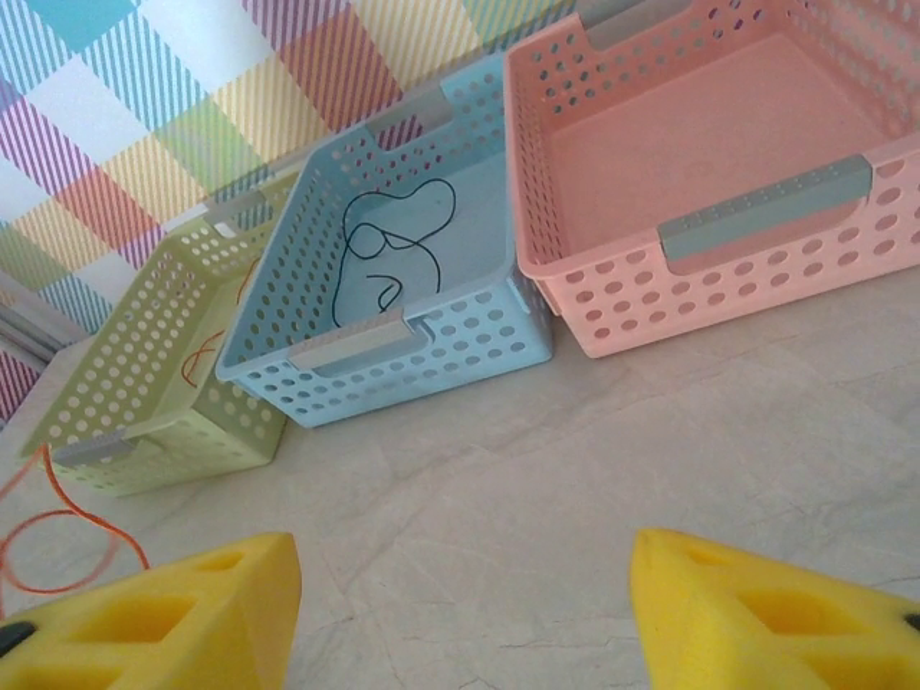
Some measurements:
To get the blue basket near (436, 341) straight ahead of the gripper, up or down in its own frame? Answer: In gripper coordinates, the vertical direction toward the blue basket near (436, 341) is down.
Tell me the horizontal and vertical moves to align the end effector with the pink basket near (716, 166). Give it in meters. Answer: Correction is 0.173 metres to the right and 0.015 metres up.
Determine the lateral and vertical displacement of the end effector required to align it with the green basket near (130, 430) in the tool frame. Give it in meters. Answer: To line the gripper up with the green basket near (130, 430) in its own frame, it should move 0.216 metres to the left and 0.141 metres down.
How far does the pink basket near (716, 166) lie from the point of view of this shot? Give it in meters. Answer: Somewhere near 0.375 metres.
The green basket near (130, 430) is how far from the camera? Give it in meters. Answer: I'd say 0.370 metres.
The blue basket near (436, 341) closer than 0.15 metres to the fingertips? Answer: nope
